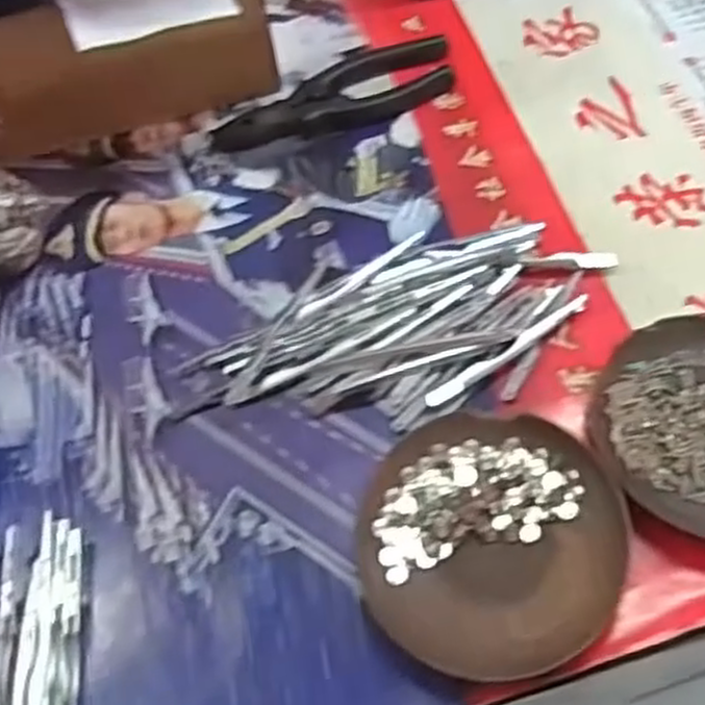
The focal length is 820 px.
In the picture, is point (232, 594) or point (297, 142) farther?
point (297, 142)

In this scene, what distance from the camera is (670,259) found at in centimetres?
44.0

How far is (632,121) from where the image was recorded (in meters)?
0.502

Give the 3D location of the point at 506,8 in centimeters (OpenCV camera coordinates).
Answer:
(11.3, -25.2, 57.5)

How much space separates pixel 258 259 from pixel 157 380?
89 mm

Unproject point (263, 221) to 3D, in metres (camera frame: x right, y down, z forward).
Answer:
(-0.051, -0.078, 0.486)

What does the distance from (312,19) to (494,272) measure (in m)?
0.265

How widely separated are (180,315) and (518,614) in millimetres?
236

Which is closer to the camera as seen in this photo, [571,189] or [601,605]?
[601,605]

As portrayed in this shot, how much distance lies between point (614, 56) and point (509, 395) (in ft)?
0.913

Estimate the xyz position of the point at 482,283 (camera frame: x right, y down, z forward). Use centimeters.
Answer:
(7.0, -3.7, 43.1)

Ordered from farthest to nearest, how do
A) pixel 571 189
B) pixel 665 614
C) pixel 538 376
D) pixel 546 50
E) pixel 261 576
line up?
pixel 546 50 → pixel 571 189 → pixel 538 376 → pixel 261 576 → pixel 665 614

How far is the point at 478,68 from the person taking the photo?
21.23 inches

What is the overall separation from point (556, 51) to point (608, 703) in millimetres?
413

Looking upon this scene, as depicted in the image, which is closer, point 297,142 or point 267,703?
point 267,703

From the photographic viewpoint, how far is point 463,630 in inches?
13.40

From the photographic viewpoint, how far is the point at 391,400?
1.339ft

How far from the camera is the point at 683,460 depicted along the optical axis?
0.369 m

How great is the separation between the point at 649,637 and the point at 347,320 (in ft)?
0.669

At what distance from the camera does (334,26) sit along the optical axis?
57.5 centimetres

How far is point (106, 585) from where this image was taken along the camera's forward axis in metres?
0.379

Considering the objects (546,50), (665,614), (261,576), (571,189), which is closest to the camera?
(665,614)

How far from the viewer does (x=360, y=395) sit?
0.413 m
